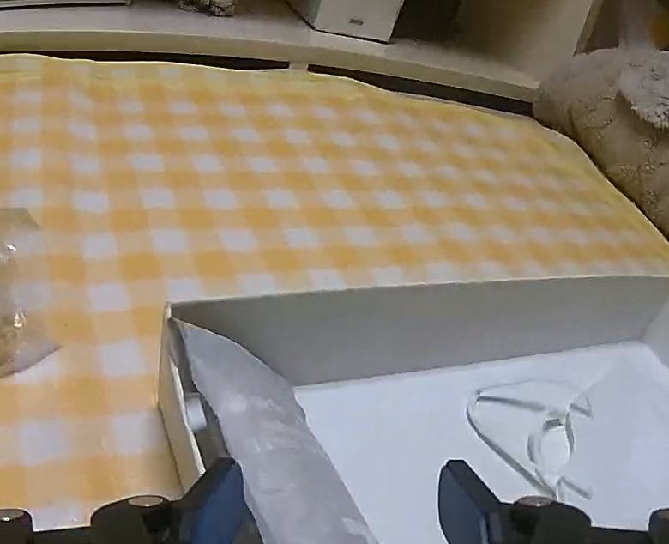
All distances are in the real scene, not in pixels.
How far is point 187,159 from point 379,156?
149 millimetres

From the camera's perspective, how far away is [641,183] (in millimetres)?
573

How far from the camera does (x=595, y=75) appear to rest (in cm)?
61.3

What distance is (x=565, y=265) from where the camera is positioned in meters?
0.43

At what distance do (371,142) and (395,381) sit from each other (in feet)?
0.83

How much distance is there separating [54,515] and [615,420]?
27.2 cm

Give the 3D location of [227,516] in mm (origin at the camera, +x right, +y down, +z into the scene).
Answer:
(-21, 48, 120)

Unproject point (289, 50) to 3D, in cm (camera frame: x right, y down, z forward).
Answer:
(-4.2, -20.7, 57.3)

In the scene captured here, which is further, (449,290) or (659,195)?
(659,195)

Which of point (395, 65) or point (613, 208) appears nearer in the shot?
point (613, 208)

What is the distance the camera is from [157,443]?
23.6 centimetres

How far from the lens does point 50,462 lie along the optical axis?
21.4 centimetres

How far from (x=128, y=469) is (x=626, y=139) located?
554 millimetres

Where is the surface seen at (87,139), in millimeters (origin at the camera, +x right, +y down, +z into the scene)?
(-159, -87, 387)

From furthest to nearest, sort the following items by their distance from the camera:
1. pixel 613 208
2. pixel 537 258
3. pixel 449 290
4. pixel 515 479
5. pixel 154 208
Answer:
pixel 613 208, pixel 537 258, pixel 154 208, pixel 449 290, pixel 515 479

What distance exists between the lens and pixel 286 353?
0.27 metres

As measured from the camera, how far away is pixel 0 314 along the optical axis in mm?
243

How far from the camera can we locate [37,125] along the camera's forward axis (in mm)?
382

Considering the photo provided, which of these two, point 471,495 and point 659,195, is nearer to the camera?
point 471,495

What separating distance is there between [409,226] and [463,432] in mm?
171

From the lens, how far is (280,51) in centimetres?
56.9

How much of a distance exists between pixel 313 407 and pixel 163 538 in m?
0.17

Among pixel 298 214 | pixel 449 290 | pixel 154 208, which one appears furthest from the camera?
pixel 298 214
